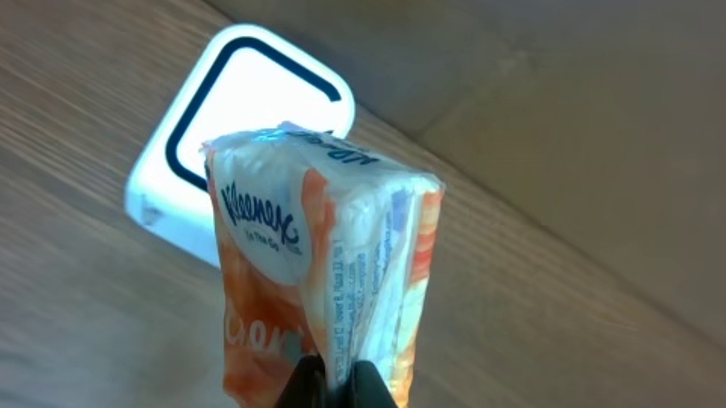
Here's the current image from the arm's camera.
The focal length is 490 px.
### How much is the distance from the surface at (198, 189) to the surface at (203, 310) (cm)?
8.7 cm

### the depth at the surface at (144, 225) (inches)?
11.3 in

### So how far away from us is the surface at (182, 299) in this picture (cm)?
29.4 cm

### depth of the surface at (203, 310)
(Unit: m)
0.297 m

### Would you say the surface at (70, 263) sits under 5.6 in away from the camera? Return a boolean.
False

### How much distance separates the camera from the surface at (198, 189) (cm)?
25.1 cm

